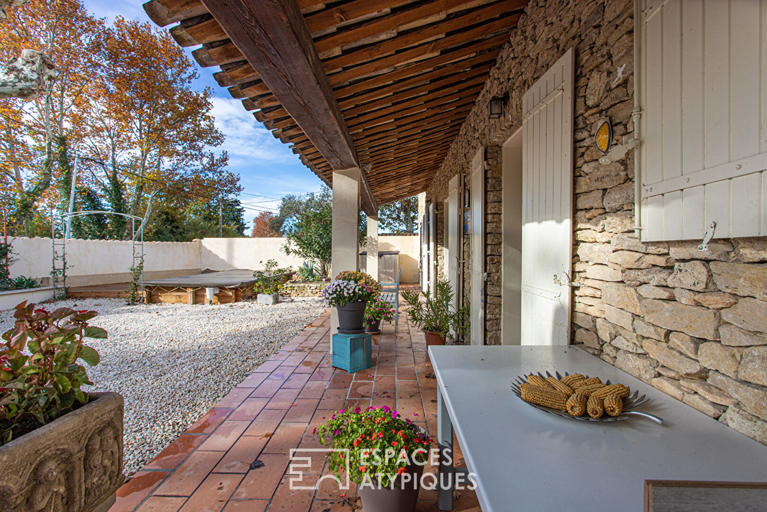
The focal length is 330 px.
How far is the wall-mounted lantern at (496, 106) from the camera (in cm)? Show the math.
Opposite edges: (495, 96), (495, 118)
Real size ≈ 19.1 cm
Size in pixels = 118 − 96 = 22 px
Depth = focal length × real size ÷ size in pixels = 330 × 19.1 ÷ 22 = 286.5 cm
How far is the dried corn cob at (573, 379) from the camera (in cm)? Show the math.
Opposite edges: (560, 381), (585, 376)
Real size ≈ 9.2 cm
Size in pixels = √((585 − 560)² + (381 − 376)²) = 25 px
Depth = focal length × real size ÷ size in pixels = 330 × 9.2 ÷ 25 = 121.4 cm
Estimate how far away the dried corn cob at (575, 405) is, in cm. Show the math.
Opposite edges: (576, 392), (576, 416)
Real size ≈ 7.4 cm
Size in pixels = 416 − 392 = 24 px
Depth = focal length × real size ÷ size in pixels = 330 × 7.4 ÷ 24 = 101.8 cm
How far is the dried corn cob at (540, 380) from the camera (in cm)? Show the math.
Opposite edges: (527, 378), (550, 384)
Real size ≈ 8.6 cm
Size in pixels = √((550 − 527)² + (384 − 378)²) = 24 px
Depth = focal length × real size ÷ size in pixels = 330 × 8.6 ÷ 24 = 118.2 cm
